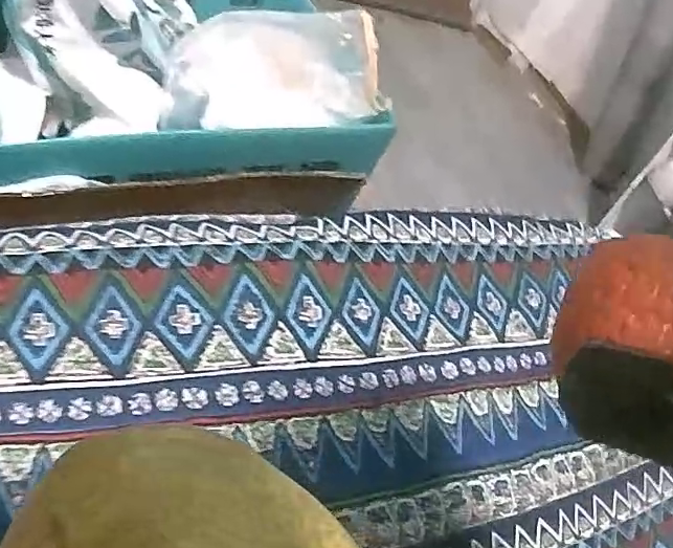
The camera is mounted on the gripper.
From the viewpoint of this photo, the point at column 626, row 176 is 57.2 inches away.
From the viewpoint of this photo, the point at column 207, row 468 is 3.7 inches away.
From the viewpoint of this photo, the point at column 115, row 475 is 3.5 inches away.
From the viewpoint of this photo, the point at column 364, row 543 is 11.6 inches away.
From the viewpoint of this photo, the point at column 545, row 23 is 66.5 inches away.
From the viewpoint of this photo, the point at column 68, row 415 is 10.5 inches away.
